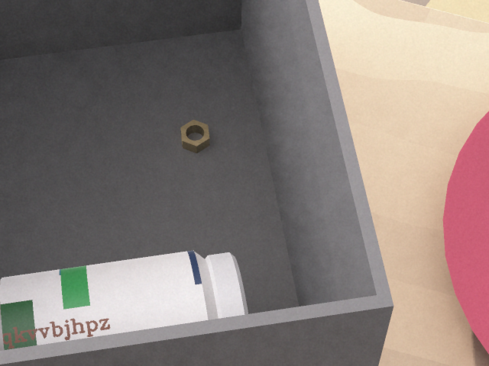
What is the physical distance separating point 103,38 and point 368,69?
162mm

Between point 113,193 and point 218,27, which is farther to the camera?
point 218,27

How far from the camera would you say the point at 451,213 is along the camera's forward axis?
2.531ft

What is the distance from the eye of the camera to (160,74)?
2.750ft

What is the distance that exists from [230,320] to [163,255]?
0.593 ft

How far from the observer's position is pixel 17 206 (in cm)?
79.1

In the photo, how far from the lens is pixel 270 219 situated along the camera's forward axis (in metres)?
0.789

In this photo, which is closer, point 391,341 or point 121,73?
point 391,341

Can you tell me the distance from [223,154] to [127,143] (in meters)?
0.057

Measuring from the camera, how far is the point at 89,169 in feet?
2.637

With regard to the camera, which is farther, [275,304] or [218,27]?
[218,27]

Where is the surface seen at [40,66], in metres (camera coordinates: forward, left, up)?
(0.840, 0.123, 0.070)

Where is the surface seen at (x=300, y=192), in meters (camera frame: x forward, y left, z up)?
(0.694, -0.028, -0.005)

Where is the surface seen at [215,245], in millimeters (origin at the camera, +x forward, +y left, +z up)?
(780, 16, -35)

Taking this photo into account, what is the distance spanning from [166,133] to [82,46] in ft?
0.263

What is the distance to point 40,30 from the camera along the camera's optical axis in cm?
82.3

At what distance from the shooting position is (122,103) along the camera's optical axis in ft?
2.714

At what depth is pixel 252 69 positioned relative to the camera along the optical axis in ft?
2.709

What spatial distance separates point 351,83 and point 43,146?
0.618 ft

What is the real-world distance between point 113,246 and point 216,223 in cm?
6.0

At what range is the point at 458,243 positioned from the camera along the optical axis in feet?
2.505
